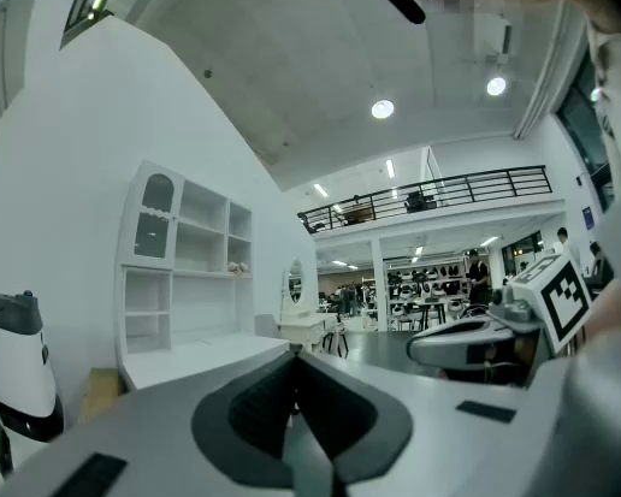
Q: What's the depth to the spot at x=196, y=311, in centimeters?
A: Somewhere near 107.2 cm.
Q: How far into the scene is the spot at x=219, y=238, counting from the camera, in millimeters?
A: The camera is 1262 mm from the spot at x=219, y=238.
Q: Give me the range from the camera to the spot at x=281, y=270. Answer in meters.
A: Maybe 2.135 m.
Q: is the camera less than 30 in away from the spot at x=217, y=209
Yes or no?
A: no
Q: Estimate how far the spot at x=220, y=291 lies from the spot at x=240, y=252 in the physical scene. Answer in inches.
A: Straight line: 14.7 in.
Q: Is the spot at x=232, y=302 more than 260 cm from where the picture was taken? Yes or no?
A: no
